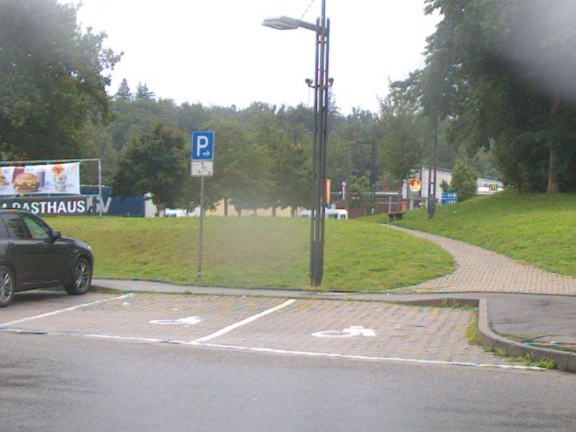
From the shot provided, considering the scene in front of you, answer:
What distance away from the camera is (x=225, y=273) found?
26165 mm

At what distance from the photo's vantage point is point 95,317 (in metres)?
18.7

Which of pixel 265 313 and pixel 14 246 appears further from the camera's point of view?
pixel 14 246

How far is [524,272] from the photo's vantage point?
2375 centimetres

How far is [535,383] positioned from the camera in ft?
33.8

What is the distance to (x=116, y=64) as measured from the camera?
183ft

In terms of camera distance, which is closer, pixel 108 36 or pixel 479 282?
pixel 479 282

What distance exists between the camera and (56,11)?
61.2 meters

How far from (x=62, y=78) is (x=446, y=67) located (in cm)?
1847

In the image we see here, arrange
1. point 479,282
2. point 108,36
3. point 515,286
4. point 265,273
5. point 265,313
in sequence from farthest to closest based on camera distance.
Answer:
1. point 108,36
2. point 265,273
3. point 479,282
4. point 515,286
5. point 265,313

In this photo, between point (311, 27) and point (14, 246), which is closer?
point (14, 246)

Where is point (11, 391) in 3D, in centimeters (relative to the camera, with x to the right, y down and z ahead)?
(-238, 146, 1038)

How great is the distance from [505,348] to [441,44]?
32811mm

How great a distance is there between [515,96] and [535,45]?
5223mm

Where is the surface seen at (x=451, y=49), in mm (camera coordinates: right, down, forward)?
(6411, -6227, 44903)

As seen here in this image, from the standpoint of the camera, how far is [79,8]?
64.3 metres

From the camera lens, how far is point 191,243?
98.6 feet

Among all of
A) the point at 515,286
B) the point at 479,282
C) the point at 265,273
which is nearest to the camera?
the point at 515,286

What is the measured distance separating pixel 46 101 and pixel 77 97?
2.43m

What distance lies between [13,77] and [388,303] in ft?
147

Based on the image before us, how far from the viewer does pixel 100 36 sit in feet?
184

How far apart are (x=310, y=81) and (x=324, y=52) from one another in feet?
2.04

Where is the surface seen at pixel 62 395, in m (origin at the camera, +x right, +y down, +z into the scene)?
(-1.91, 1.46, 10.14)
